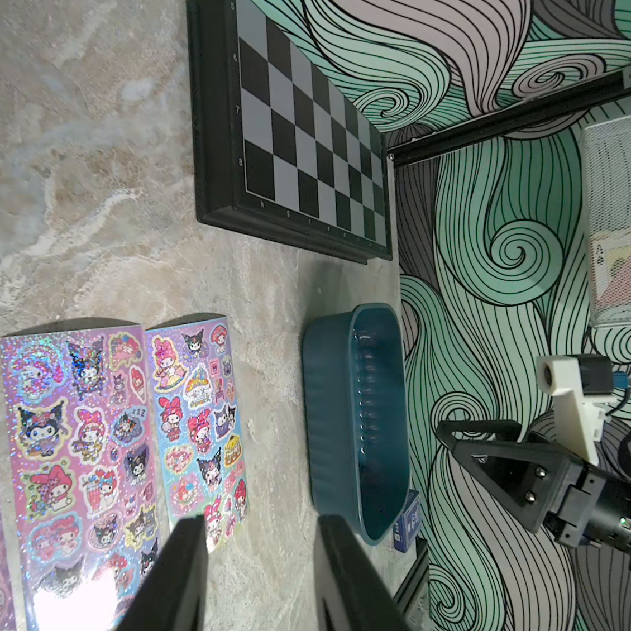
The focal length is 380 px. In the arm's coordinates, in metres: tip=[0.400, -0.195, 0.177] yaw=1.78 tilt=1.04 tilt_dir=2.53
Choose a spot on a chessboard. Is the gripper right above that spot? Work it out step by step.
Chessboard: at (288, 149)
Where the gripper would land: (13, 453)
Offset right in the image ≈ 0.196 m
Offset up in the image ≈ 0.240 m
Image right, in the arm's axes = (cos(yaw), sin(yaw)) = (cos(1.78), sin(1.78)) = (-0.208, 0.978)
Image up, in the arm's axes = (-sin(yaw), cos(yaw)) = (-0.978, -0.208)
Move = offset right * image right + offset up * image up = 0.196 * (-0.208, 0.978) + 0.240 * (-0.978, -0.208) = (-0.275, 0.142) m
New position = tip + move = (0.400, -0.195) + (-0.275, 0.142) = (0.125, -0.053) m
Length of the move = sqrt((-0.275)^2 + 0.142^2) = 0.309 m
Lined up (within 0.02 m)? 0.309 >= 0.02, so no
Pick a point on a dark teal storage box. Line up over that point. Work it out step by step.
Dark teal storage box: at (341, 456)
Where the gripper would land: (13, 453)
Offset right in the image ≈ 0.272 m
Offset up in the image ≈ -0.034 m
Image right, in the arm's axes = (cos(yaw), sin(yaw)) = (cos(1.78), sin(1.78)) = (-0.208, 0.978)
Image up, in the arm's axes = (-sin(yaw), cos(yaw)) = (-0.978, -0.208)
Move = offset right * image right + offset up * image up = 0.272 * (-0.208, 0.978) + (-0.034) * (-0.978, -0.208) = (-0.023, 0.273) m
New position = tip + move = (0.400, -0.195) + (-0.023, 0.273) = (0.377, 0.078) m
Length of the move = sqrt((-0.023)^2 + 0.273^2) = 0.274 m
Already lined up (within 0.02 m)? 0.274 >= 0.02, so no
